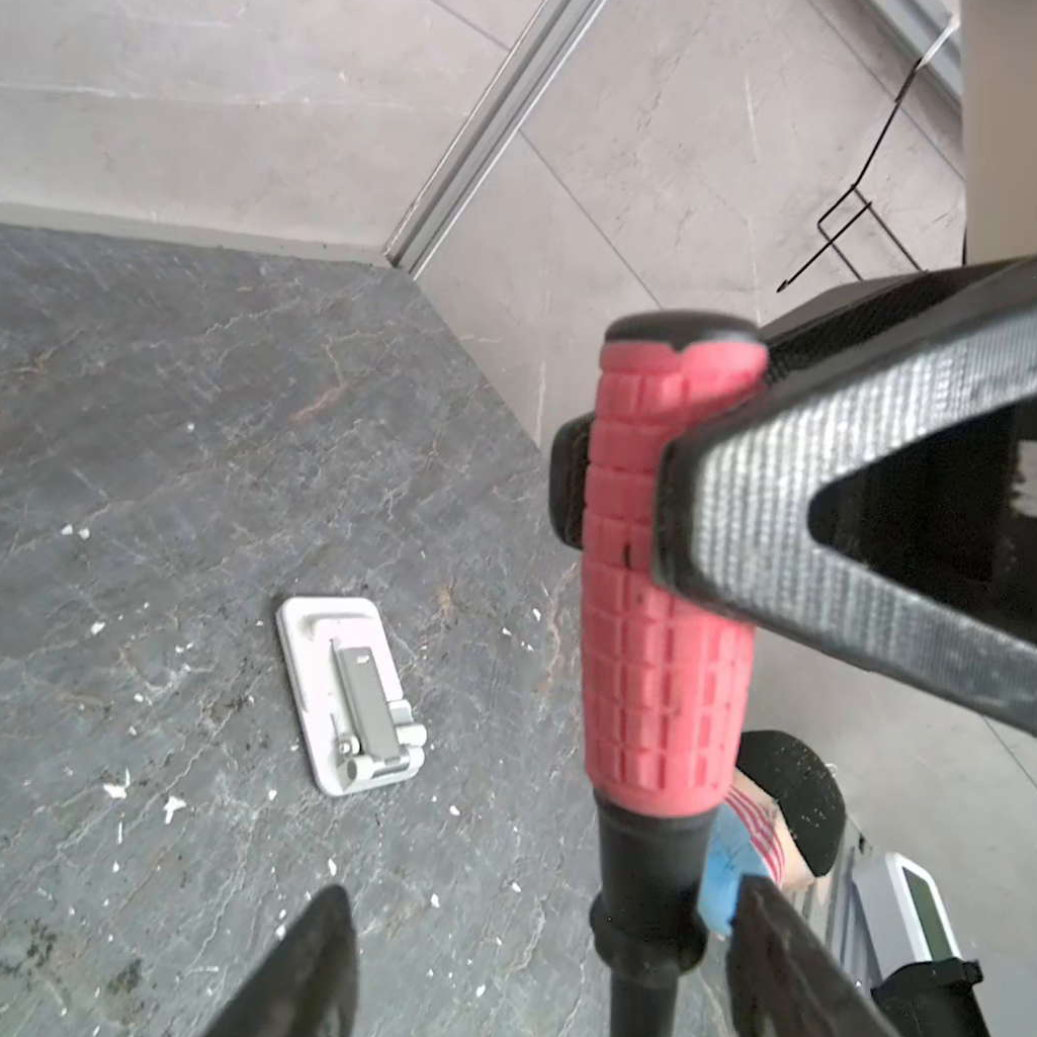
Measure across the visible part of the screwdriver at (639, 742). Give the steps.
Real size ≈ 1.8 cm
Edge pixels: (585, 740), (735, 747)
Size in the image = sqrt((735 - 585)^2 + (747 - 740)^2) = 150 px
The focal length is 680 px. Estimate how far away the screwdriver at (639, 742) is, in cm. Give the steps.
Distance = focal length * real size / size in the image = 680 * 1.8 / 150 = 8.2 cm
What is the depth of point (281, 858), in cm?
32.7
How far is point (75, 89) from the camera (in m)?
0.433
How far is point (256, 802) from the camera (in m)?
0.333
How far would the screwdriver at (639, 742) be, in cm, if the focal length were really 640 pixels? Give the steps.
Distance = focal length * real size / size in the image = 640 * 1.8 / 150 = 7.7 cm
